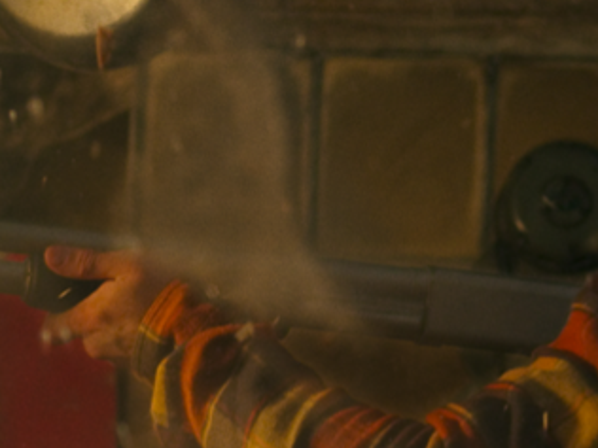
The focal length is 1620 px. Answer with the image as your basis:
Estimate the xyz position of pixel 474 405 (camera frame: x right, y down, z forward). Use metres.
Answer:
(0.11, 0.11, 1.00)

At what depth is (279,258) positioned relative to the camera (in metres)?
1.74

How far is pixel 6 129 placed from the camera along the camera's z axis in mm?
3759

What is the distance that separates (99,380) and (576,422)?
2754 millimetres

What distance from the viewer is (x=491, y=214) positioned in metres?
3.64

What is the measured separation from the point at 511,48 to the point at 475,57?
0.08m

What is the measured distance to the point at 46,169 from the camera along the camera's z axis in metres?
3.74

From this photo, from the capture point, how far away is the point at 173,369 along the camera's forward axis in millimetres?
1211

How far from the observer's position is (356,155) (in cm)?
369

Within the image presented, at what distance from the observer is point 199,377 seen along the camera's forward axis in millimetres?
1172

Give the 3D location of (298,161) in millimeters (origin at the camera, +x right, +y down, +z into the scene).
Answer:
(-2, -140, 3707)

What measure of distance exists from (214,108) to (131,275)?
2.27m

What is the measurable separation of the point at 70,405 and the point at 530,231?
42.8 inches

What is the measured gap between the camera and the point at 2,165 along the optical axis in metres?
3.74

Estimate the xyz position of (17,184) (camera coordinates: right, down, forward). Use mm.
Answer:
(-642, -90, 3730)

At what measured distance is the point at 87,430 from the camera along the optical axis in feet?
11.8

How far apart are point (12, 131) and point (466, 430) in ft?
9.52

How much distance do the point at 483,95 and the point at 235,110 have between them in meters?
0.56
